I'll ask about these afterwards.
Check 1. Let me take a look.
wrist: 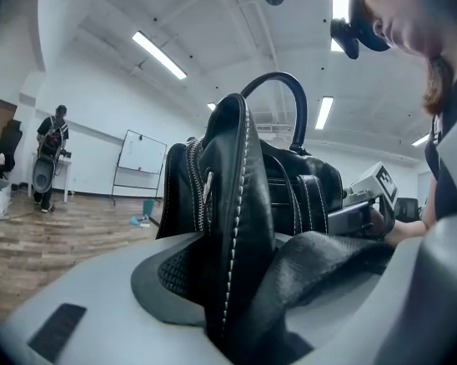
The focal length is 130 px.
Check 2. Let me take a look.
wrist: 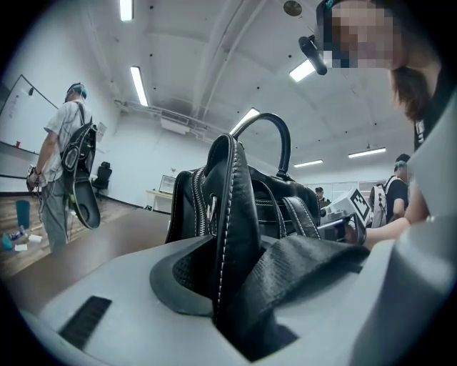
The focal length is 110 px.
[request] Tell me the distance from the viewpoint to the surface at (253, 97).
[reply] 2.38m
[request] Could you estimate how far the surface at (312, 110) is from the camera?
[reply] 2.18m
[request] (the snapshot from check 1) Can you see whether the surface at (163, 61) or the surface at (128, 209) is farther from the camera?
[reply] the surface at (128, 209)
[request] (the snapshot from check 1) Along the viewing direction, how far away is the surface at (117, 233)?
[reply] 1.37m
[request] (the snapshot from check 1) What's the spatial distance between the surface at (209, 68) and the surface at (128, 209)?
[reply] 3.54m
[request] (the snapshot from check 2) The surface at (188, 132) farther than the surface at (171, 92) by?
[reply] 0.96m
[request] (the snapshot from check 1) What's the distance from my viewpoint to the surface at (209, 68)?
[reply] 2.16m
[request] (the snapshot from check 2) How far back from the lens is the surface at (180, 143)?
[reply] 3.57m
